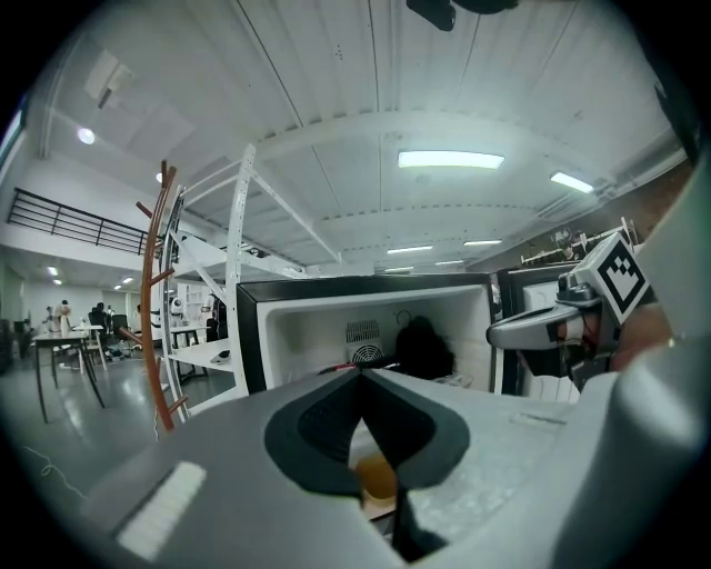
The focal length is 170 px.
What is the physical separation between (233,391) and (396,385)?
1341mm

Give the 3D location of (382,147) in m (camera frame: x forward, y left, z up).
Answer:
(1.560, -0.296, 1.569)

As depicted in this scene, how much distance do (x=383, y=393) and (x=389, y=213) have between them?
343.9 cm

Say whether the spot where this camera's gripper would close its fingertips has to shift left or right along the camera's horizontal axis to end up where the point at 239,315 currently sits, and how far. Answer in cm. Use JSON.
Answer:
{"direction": "left", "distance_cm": 12.8}

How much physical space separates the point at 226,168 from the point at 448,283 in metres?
1.031

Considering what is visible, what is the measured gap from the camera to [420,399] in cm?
6.1

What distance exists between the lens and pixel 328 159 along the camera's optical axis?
1.705 metres

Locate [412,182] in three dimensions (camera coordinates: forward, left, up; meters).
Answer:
(2.227, -0.849, 1.563)

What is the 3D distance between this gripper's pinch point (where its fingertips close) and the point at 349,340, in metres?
0.292

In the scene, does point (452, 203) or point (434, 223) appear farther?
point (434, 223)

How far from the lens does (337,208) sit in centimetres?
285.9

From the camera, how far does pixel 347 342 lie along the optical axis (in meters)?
0.388

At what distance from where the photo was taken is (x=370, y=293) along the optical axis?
19.8 cm

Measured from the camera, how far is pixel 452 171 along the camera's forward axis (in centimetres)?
191.9

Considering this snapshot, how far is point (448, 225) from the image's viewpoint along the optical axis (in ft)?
11.893

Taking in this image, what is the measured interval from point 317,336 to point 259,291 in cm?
23.3

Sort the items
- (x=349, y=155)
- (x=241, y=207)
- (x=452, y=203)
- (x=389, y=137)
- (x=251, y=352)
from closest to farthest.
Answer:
1. (x=251, y=352)
2. (x=241, y=207)
3. (x=389, y=137)
4. (x=349, y=155)
5. (x=452, y=203)

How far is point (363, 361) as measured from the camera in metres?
0.365

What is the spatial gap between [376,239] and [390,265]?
1.121 meters

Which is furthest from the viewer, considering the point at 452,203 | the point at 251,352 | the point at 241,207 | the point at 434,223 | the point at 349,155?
the point at 434,223

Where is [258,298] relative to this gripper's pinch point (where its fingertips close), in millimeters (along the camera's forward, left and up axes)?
(48, 109, 41)

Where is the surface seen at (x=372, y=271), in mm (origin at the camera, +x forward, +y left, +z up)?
(5284, -518, 456)

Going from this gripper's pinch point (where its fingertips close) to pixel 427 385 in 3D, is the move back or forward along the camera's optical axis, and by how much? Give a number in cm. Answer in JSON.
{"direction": "back", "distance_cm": 3.4}

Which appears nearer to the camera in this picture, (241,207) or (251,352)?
(251,352)

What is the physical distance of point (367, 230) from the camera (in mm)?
3819

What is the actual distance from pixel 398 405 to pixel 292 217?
123.4cm

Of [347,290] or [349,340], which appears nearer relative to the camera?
[347,290]
